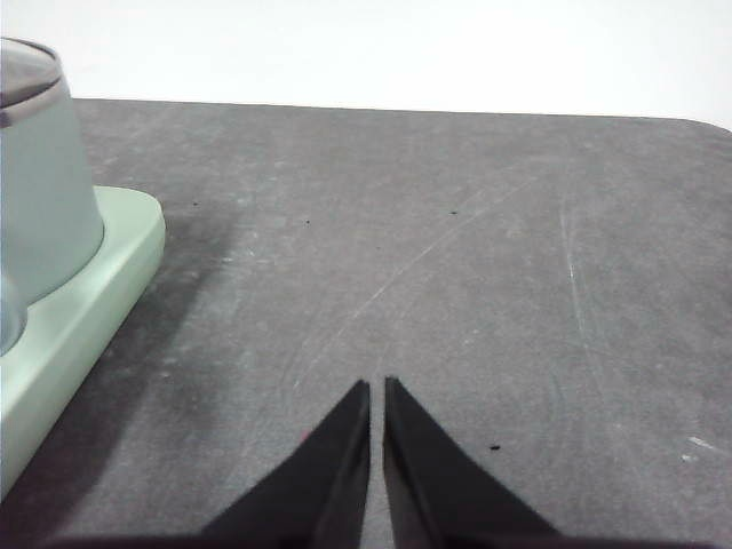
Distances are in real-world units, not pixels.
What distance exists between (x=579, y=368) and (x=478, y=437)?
0.082 metres

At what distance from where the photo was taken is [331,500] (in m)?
0.074

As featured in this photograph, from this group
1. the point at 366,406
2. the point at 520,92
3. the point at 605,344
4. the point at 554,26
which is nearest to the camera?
the point at 366,406

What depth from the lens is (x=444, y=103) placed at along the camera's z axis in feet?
2.212

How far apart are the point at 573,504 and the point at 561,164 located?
15.81 inches

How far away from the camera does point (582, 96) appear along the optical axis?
66.1 cm

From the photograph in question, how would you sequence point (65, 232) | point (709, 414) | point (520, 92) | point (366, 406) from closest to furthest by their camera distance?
point (366, 406) → point (65, 232) → point (709, 414) → point (520, 92)

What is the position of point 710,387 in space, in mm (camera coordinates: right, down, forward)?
(186, 63, 286)

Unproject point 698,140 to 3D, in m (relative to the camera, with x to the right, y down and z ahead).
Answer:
(0.388, -0.160, 0.623)

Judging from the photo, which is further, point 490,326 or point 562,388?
point 490,326

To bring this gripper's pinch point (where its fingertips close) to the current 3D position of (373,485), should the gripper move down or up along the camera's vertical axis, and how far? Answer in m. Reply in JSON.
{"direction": "down", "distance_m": 0.065}

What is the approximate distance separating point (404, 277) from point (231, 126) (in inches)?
13.96

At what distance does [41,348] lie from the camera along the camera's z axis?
215mm

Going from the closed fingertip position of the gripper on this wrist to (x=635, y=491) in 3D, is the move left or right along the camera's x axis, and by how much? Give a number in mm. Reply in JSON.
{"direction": "right", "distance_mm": 116}

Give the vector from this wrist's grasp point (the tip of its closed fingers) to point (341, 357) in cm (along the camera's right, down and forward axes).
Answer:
(-2.0, 1.9, 17.3)

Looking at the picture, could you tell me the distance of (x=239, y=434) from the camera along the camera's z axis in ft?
0.822

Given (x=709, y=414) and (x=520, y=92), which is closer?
(x=709, y=414)

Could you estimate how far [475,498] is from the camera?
0.242 feet

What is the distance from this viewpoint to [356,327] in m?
0.318

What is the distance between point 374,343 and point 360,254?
99mm

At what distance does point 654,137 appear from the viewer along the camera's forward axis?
621mm

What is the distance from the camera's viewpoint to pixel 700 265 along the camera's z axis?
390 mm

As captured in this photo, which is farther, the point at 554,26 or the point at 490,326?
the point at 554,26

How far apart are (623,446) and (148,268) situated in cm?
27.2

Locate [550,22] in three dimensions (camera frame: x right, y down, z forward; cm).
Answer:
(20.9, -29.9, 61.8)

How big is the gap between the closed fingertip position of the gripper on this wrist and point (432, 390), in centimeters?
16.1
